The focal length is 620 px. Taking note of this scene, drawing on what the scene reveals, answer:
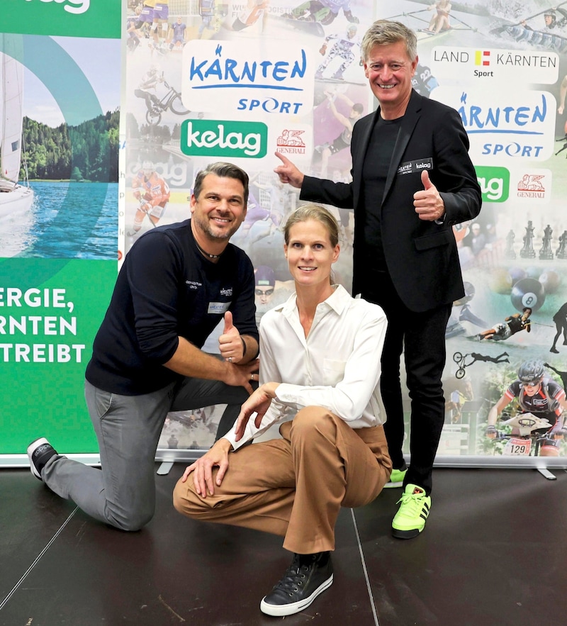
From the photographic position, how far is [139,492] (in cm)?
223

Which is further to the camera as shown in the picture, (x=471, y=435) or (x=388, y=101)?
(x=471, y=435)

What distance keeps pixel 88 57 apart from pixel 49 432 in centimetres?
171

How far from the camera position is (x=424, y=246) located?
7.45 ft

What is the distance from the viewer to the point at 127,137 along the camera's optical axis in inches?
109

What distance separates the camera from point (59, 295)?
2.83 metres

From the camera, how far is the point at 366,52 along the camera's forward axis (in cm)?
223

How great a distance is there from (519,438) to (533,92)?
5.30 ft

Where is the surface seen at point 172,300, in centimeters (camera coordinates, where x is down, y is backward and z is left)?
(-4, -211, 38)

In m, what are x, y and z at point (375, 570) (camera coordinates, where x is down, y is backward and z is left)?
(0.83, -2.00, -0.30)

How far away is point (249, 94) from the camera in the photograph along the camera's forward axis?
2748 millimetres

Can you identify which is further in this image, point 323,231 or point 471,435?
point 471,435

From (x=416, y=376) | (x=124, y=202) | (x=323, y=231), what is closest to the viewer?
(x=323, y=231)

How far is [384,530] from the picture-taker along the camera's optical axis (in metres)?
2.29

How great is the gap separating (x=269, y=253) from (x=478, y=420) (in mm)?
1286

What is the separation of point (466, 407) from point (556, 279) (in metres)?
0.74

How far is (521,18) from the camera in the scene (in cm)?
279

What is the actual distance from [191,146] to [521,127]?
1503mm

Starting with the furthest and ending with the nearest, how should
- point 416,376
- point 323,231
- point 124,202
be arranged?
point 124,202 → point 416,376 → point 323,231

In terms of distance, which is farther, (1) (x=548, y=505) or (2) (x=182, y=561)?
(1) (x=548, y=505)

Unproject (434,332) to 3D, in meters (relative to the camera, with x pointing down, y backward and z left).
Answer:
(0.08, -2.34, -0.57)

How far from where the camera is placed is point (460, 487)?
9.00 ft

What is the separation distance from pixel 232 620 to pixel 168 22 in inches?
93.5
